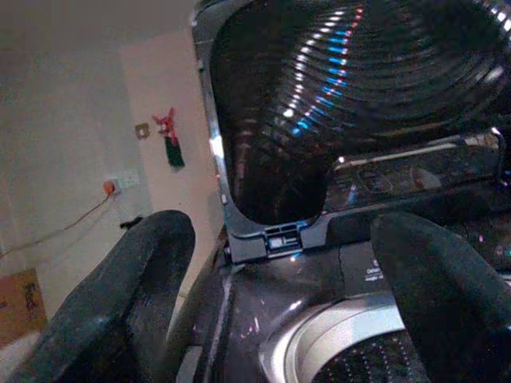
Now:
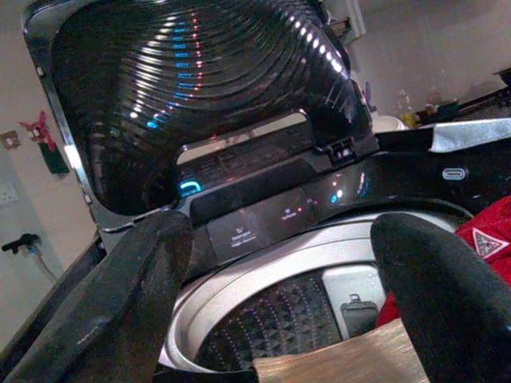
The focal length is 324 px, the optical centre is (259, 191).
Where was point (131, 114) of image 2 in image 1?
[286, 111]
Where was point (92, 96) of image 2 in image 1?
[246, 91]
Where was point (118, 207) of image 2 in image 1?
[252, 212]
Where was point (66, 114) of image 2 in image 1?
[217, 109]
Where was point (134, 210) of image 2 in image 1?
[268, 219]
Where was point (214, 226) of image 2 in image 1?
[348, 252]
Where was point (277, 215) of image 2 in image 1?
hidden
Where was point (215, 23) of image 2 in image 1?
[392, 20]
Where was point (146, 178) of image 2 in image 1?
[287, 186]
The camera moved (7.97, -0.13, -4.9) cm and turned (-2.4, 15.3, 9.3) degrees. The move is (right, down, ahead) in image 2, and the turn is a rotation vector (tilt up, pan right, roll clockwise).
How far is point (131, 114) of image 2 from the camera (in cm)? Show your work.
Match in image 1: (286, 111)
Lens distortion: small
With the camera's turn undone = (286, 111) rotated by (2.4, -15.3, -9.3) degrees = (184, 98)
Disparity in x = 184 - 131 = 53 px
Pixels from centre = 184 - 259 = -75 px
Depth = (focal length * move right - pixels from centre * move ahead) / disparity = (324 * 7.97 - (-75) * (-4.9)) / 53 = (2582.28 - 367.5) / 53 = 2214.78 / 53 = 41.8 cm
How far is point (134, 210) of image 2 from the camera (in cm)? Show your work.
Match in image 1: (268, 219)
Lens distortion: small
With the camera's turn undone = (268, 219) rotated by (2.4, -15.3, -9.3) degrees = (184, 211)
Disparity in x = 184 - 134 = 50 px
Pixels from centre = 184 - 259 = -75 px
Depth = (focal length * move right - pixels from centre * move ahead) / disparity = (324 * 7.97 - (-75) * (-4.9)) / 50 = (2582.28 - 367.5) / 50 = 2214.78 / 50 = 44.3 cm
